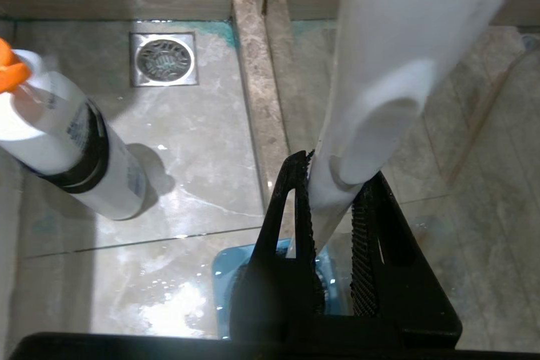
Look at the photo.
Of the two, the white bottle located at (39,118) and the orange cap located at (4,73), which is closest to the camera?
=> the orange cap
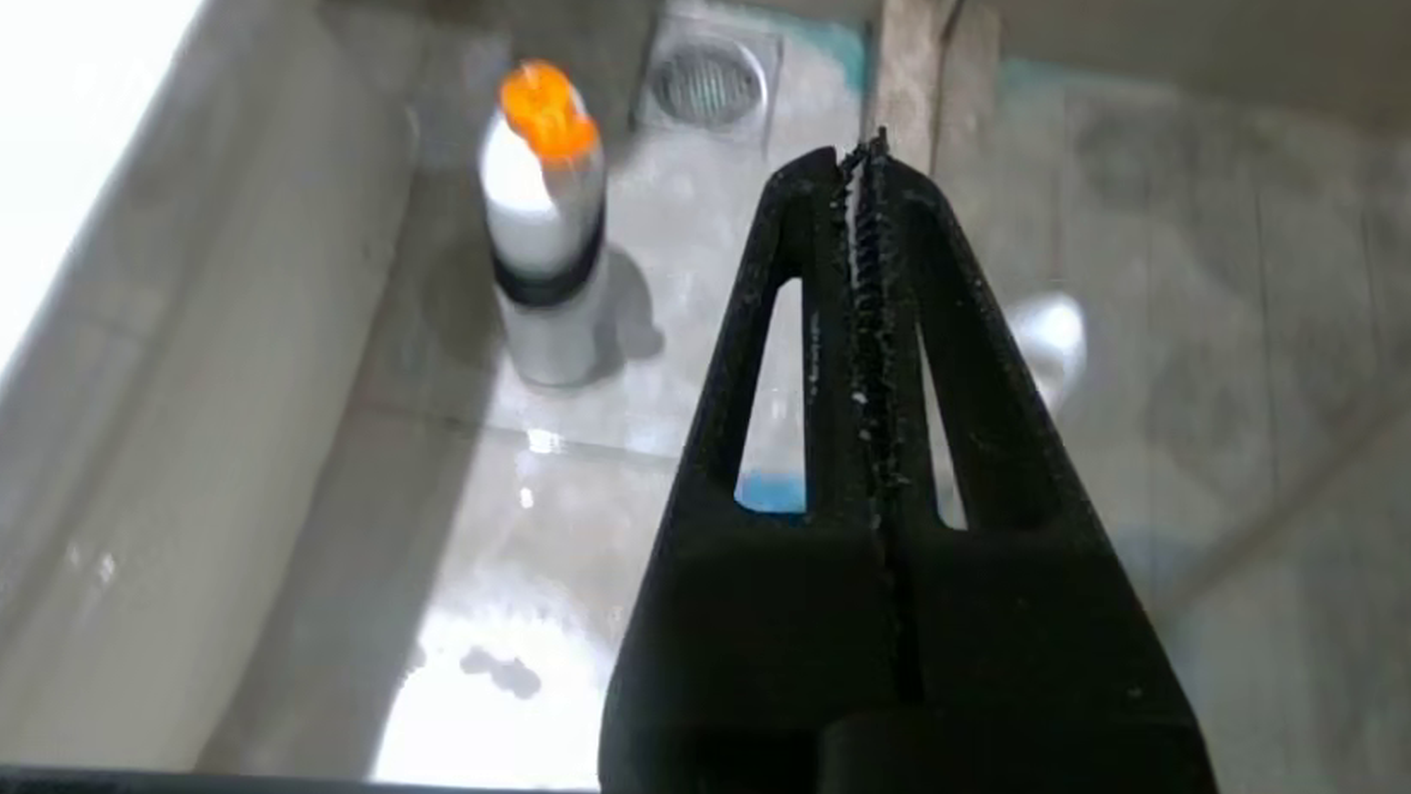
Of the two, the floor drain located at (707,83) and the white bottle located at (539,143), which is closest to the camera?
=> the white bottle
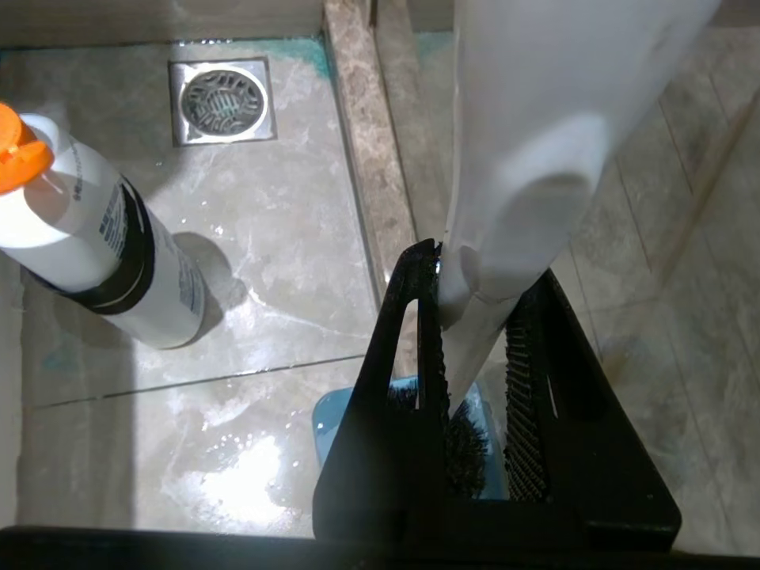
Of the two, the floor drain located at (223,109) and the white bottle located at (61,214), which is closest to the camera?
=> the white bottle
